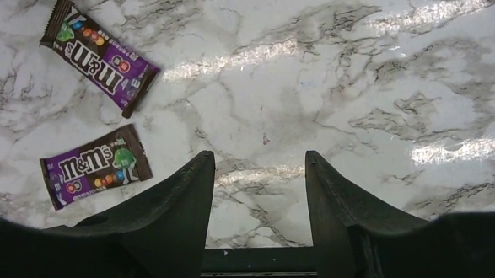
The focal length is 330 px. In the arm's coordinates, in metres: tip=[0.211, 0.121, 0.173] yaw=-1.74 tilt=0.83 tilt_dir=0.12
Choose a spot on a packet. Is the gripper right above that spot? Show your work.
Packet: pixel (122, 74)
Going straight down, the gripper lands at: (316, 122)
Gap right in the picture ≈ -0.193 m
Gap up in the picture ≈ 0.047 m
Picture right, in the arm's axes = (cos(yaw), sin(yaw)) = (cos(-1.74), sin(-1.74)) = (-0.168, -0.986)
Picture up, in the arm's axes = (-sin(yaw), cos(yaw)) = (0.986, -0.168)
Move = gap right × picture right + gap up × picture up = -0.193 × (-0.168, -0.986) + 0.047 × (0.986, -0.168) = (0.079, 0.182) m
Goal = tip + move = (0.211, 0.121) + (0.079, 0.182) = (0.290, 0.303) m
Length of the move = √(0.079² + 0.182²) = 0.198 m
Lined up (within 0.02 m)? 0.198 ≥ 0.02, so no
